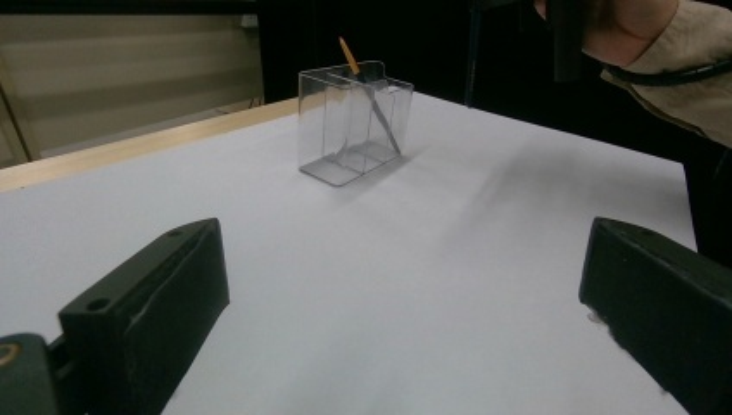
Operator: For pixel column 11, row 154 and pixel column 574, row 388, which is farther from the camera?
Robot: pixel column 11, row 154
Operator: Could you estimate how far pixel column 75, row 59 is from the camera?
Robot: 120.9 cm
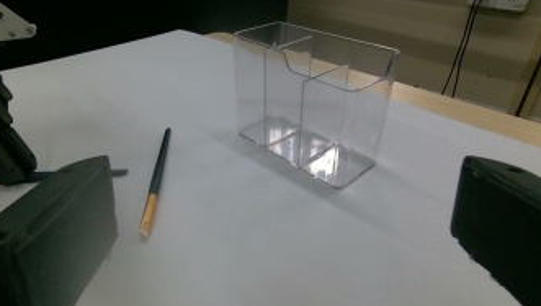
Operator: For pixel column 466, row 112 and pixel column 43, row 121, which is farther from the camera?
Robot: pixel column 466, row 112
Operator: Could you estimate how far pixel column 304, row 100 is from the camera?
Robot: 26.8 cm
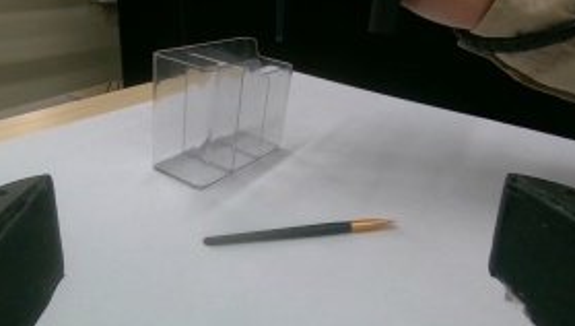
Operator: For pixel column 52, row 256 and pixel column 524, row 79, which is farther from the camera?
Robot: pixel column 524, row 79
Operator: Could you estimate how far pixel column 388, row 244 is from the camera?
Robot: 33.0 cm
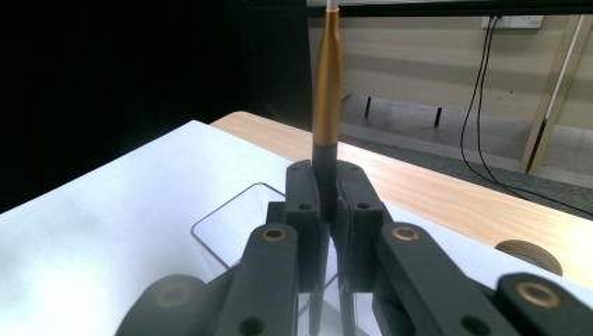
Operator: For pixel column 390, row 170 and pixel column 574, row 76, which is farther from the camera?
Robot: pixel column 574, row 76
Operator: Could you estimate how far pixel column 120, row 97 is from the camera?
Robot: 111.8 cm
